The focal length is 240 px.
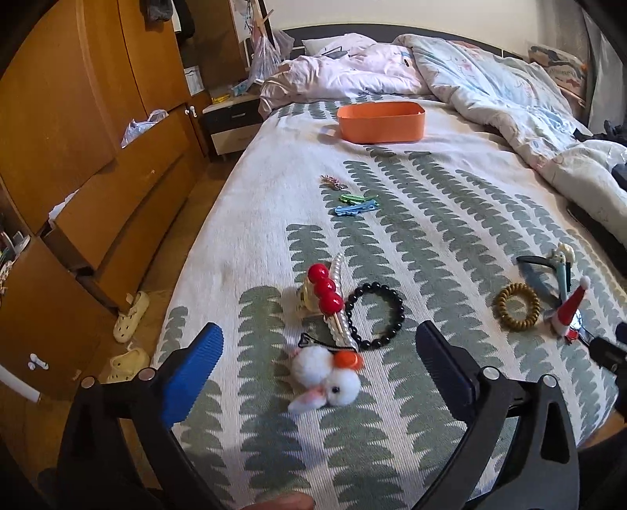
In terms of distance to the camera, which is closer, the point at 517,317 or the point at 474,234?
the point at 517,317

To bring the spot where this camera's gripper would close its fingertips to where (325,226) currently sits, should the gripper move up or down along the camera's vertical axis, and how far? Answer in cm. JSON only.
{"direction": "up", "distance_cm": 7.4}

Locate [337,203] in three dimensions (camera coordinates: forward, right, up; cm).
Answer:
(34.8, 3.4, 7.7)

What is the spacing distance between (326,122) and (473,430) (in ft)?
2.296

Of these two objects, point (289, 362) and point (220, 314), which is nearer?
point (289, 362)

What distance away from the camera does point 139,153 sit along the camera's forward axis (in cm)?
68.2

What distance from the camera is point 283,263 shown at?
27.3cm

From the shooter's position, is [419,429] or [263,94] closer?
[419,429]

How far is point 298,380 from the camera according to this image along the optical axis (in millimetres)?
163

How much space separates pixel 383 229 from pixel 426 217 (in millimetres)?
63

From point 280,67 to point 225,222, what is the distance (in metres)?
0.909

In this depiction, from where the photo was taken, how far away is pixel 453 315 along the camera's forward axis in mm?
204

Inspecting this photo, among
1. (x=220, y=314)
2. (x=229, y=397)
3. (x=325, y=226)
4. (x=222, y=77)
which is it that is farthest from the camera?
(x=222, y=77)

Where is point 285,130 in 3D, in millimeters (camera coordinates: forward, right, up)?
(603, -80, 348)

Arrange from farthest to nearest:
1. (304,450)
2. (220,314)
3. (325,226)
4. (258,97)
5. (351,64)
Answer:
(258,97)
(351,64)
(325,226)
(220,314)
(304,450)

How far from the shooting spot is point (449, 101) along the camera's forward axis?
0.667 metres

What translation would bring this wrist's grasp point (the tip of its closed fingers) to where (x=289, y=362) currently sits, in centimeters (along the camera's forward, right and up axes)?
(6.3, -2.1, -5.7)

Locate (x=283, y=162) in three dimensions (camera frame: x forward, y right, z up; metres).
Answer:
(0.449, -0.060, 0.183)

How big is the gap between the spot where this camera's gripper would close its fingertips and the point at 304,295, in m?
0.087

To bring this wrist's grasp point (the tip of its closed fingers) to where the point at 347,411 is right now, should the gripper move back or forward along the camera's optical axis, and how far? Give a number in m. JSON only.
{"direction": "forward", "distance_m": 0.026}

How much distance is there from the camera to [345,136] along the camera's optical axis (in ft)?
1.614

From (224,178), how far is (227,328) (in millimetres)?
1377

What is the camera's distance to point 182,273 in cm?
32.3

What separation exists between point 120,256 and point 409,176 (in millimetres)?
909

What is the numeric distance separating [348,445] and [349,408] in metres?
0.031

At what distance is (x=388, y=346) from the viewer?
19.6 centimetres

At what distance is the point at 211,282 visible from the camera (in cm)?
27.8
